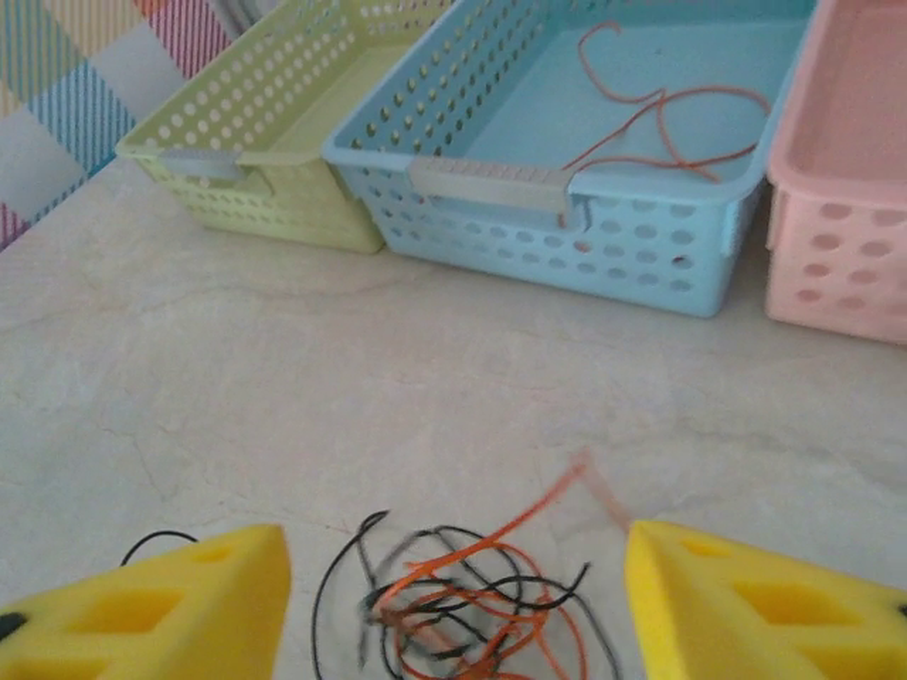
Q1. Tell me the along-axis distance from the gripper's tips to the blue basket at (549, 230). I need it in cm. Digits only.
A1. 18.5

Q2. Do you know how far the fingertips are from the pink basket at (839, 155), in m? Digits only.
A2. 0.310

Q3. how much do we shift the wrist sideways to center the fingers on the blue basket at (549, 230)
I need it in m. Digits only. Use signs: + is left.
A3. -0.045

